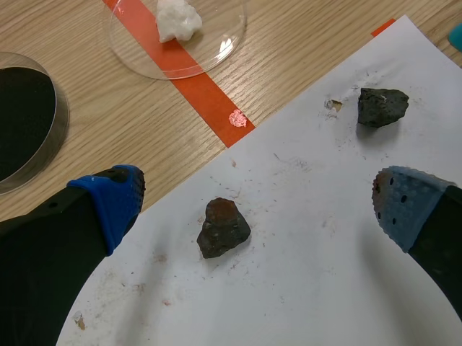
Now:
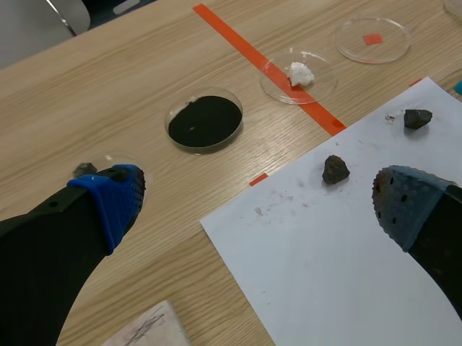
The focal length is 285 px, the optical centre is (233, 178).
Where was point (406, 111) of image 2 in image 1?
[363, 91]
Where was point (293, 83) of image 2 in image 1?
[162, 38]
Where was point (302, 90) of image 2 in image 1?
[182, 49]
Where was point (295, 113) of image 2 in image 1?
[165, 99]
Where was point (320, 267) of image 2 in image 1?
out of view
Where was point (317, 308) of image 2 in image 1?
out of view
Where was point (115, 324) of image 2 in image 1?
out of view
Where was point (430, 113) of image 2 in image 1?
[405, 98]
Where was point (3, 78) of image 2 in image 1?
out of view
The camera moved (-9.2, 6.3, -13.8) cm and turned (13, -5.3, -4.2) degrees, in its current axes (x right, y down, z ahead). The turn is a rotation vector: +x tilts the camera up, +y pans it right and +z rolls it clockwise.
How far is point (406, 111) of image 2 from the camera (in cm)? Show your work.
In image 1: (363, 91)
Lens distortion: small
With the camera's turn undone = (363, 91) rotated by (-13, 5.3, 4.2) degrees = (394, 166)
Disparity in y = 166 − 111 = 55 px
Pixels from centre = 166 − 178 = -12 px
Depth = (focal length × move down − pixels from centre × move ahead) / disparity = (285 × 6.3 − (-12) × (-13.8)) / 55 = (1795.5 − 165.6) / 55 = 1629.9 / 55 = 29.6 cm
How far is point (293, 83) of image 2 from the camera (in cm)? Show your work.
In image 1: (162, 38)
Lens distortion: small
With the camera's turn undone = (162, 38) rotated by (-13, 5.3, 4.2) degrees = (201, 110)
Disparity in x = 201 − 293 = -92 px
Pixels from centre = 201 − 233 = -32 px
Depth = (focal length × move right − pixels from centre × move ahead) / disparity = (285 × (-9.2) − (-32) × (-13.8)) / (-92) = (-2622 − 441.6) / (-92) = -3063.6 / (-92) = 33.3 cm
